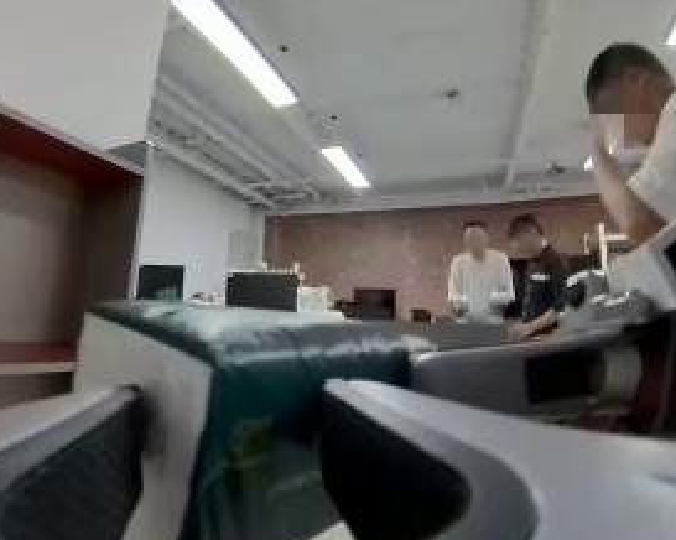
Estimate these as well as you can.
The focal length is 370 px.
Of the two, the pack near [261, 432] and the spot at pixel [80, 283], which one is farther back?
The spot at pixel [80, 283]

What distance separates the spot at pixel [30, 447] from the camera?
0.06 m

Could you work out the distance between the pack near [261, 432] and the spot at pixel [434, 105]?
3.52 m

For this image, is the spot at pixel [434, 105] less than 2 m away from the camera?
No

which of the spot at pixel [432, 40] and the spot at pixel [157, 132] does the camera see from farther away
The spot at pixel [157, 132]

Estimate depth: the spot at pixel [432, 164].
4.43 m

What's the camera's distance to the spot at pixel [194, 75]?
2.54 m

